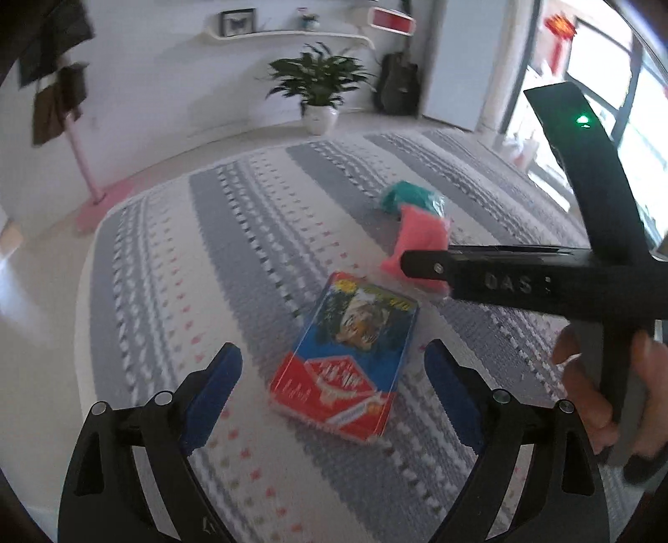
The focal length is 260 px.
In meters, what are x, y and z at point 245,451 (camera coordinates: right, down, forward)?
(-0.039, 0.078, 0.089)

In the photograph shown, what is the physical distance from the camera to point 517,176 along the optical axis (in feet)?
0.983

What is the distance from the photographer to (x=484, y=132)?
1634 millimetres

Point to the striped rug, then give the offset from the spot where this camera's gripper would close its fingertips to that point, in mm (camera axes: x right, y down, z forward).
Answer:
(216, 259), offset (-76, -45, 24)

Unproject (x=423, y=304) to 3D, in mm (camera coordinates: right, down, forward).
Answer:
(53, 17, 145)

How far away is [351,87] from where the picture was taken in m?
1.069

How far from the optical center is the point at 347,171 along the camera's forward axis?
232mm

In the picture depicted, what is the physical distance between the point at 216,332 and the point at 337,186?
15.5cm

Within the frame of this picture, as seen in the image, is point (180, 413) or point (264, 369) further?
point (264, 369)

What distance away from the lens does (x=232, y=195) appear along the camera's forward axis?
198mm

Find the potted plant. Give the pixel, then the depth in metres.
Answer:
(319,90), 0.979 metres

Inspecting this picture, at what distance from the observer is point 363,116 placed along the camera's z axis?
1.529 m

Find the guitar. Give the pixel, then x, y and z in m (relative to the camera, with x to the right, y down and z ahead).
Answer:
[398, 85], at (0.461, -1.351, 1.415)

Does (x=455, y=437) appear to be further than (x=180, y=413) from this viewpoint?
Yes

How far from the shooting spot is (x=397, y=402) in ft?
0.355

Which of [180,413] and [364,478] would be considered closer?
[180,413]

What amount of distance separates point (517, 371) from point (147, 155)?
1.558m

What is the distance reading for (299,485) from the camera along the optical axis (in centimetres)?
8.1

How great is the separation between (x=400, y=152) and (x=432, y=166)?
0.137ft

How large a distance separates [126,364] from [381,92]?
1.939 m
